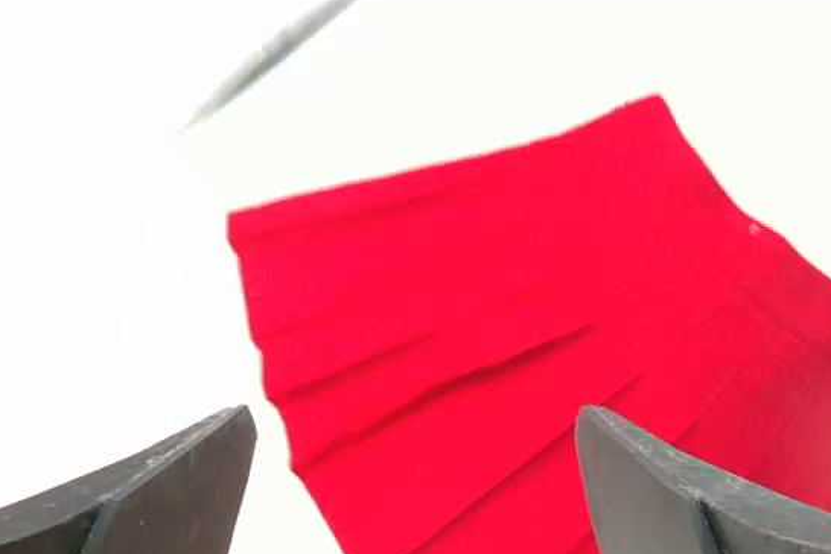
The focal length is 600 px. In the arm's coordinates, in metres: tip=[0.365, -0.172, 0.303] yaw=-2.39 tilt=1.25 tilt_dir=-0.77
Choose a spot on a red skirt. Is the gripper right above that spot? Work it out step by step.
Red skirt: pixel (443, 308)
Spot straight below the gripper: (489, 516)
Offset right in the picture ~ -0.031 m
Offset up in the picture ~ 0.159 m
Picture right, in the arm's axes = (cos(yaw), sin(yaw)) = (cos(-2.39), sin(-2.39)) = (-0.731, -0.683)
Picture up, in the arm's axes = (-sin(yaw), cos(yaw)) = (0.683, -0.731)
Move = offset right * picture right + offset up * picture up = -0.031 * (-0.731, -0.683) + 0.159 * (0.683, -0.731) = (0.131, -0.095) m
Goal = tip + move = (0.365, -0.172) + (0.131, -0.095) = (0.496, -0.267) m
Distance to move = sqrt(0.131**2 + (-0.095)**2) = 0.162 m
Lined up (within 0.02 m)? 0.162 >= 0.02, so no
